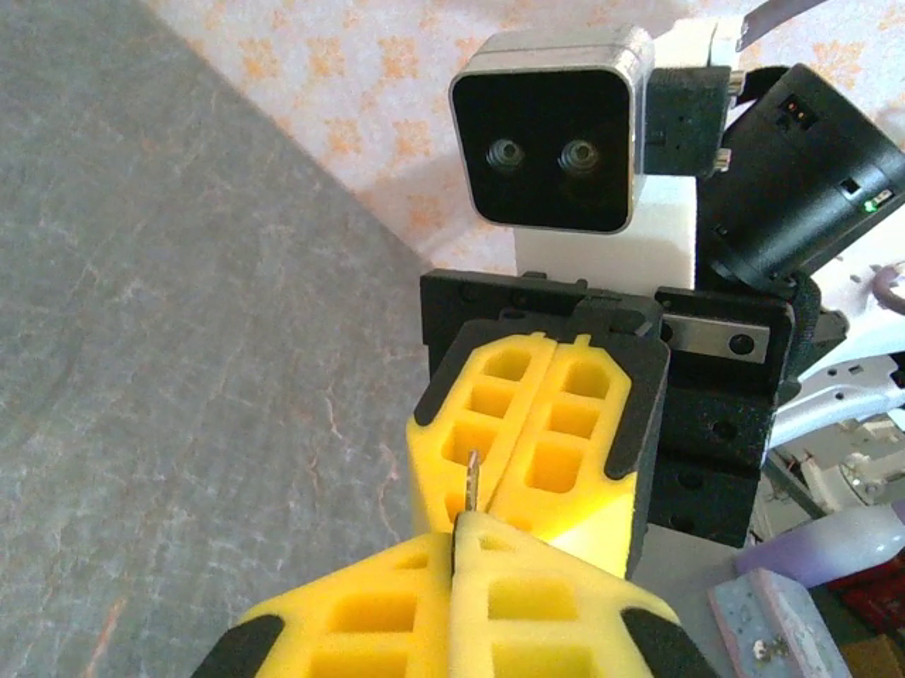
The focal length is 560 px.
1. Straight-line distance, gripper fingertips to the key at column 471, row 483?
13 mm.
